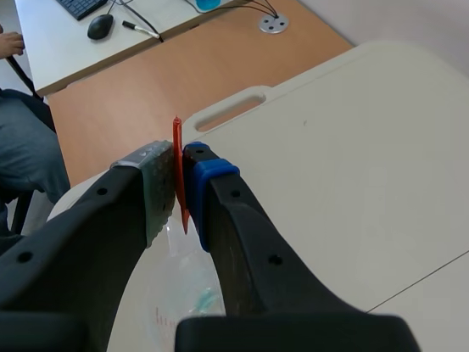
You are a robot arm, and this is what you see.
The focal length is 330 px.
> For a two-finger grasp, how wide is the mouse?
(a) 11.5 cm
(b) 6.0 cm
(b) 6.0 cm
